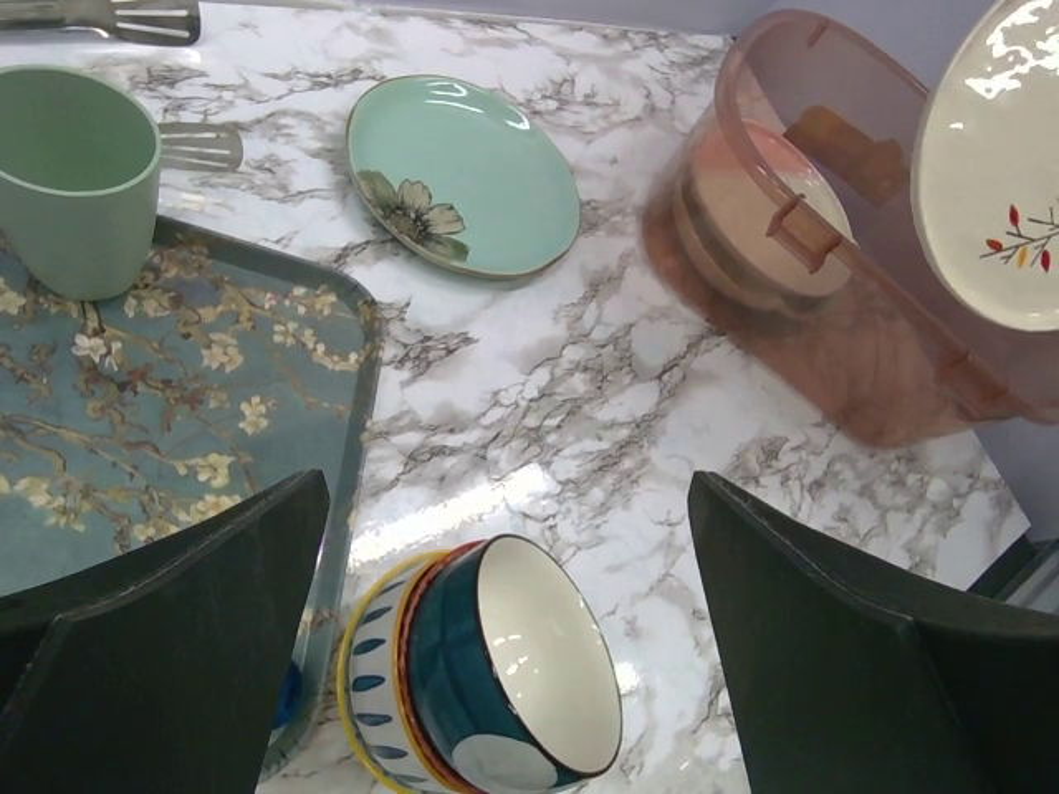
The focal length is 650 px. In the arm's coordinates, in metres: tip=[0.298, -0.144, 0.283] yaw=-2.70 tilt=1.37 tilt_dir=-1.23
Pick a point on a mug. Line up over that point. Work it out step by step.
Mug: pixel (78, 141)
Where the gripper would land: (326, 633)
Offset right in the image ≈ -0.169 m
Offset up in the image ≈ 0.224 m
Image right, in the arm's axes = (cos(yaw), sin(yaw)) = (cos(-2.70), sin(-2.70)) = (-0.904, -0.427)
Image up, in the arm's axes = (-sin(yaw), cos(yaw)) = (0.427, -0.904)
Move = offset right × image right + offset up × image up = -0.169 × (-0.904, -0.427) + 0.224 × (0.427, -0.904) = (0.248, -0.130) m
Goal = tip + move = (0.298, -0.144) + (0.248, -0.130) = (0.546, -0.274) m
Length of the move = √(0.248² + (-0.130)²) = 0.280 m
Already lined up (within 0.02 m)? 0.280 ≥ 0.02, so no
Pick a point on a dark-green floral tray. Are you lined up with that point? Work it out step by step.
Dark-green floral tray: pixel (162, 401)
Where the gripper would land: (326, 633)
Offset right in the image ≈ -0.107 m
Offset up in the image ≈ 0.119 m
Image right, in the arm's axes = (cos(yaw), sin(yaw)) = (cos(-2.70), sin(-2.70)) = (-0.904, -0.427)
Image up, in the arm's axes = (-sin(yaw), cos(yaw)) = (0.427, -0.904)
Move = offset right × image right + offset up × image up = -0.107 × (-0.904, -0.427) + 0.119 × (0.427, -0.904) = (0.148, -0.062) m
Goal = tip + move = (0.298, -0.144) + (0.148, -0.062) = (0.446, -0.206) m
Length of the move = √(0.148² + (-0.062)²) = 0.160 m
Lined up (within 0.02 m)? 0.160 ≥ 0.02, so no
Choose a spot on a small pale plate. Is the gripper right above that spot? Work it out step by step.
Small pale plate: pixel (457, 172)
Where the gripper would land: (326, 633)
Offset right in the image ≈ 0.055 m
Offset up in the image ≈ 0.366 m
Image right, in the arm's axes = (cos(yaw), sin(yaw)) = (cos(-2.70), sin(-2.70)) = (-0.904, -0.427)
Image up, in the arm's axes = (-sin(yaw), cos(yaw)) = (0.427, -0.904)
Move = offset right × image right + offset up × image up = 0.055 × (-0.904, -0.427) + 0.366 × (0.427, -0.904) = (0.107, -0.354) m
Goal = tip + move = (0.298, -0.144) + (0.107, -0.354) = (0.405, -0.498) m
Length of the move = √(0.107² + (-0.354)²) = 0.370 m
Lined up (within 0.02 m)? 0.370 ≥ 0.02, so no
